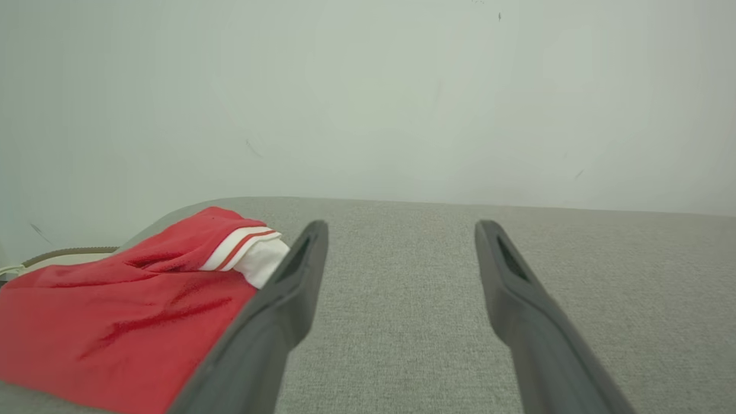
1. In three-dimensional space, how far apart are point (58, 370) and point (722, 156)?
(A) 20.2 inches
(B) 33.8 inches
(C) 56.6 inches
B
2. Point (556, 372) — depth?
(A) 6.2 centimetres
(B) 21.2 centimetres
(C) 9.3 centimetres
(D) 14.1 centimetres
A
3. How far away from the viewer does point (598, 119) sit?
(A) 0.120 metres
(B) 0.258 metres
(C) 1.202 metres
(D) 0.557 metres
D
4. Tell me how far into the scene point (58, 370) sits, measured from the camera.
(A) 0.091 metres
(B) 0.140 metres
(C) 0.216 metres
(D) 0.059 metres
C
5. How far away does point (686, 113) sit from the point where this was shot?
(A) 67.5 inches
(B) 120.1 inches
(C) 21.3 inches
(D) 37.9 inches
C
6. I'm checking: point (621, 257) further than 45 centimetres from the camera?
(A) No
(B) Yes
A
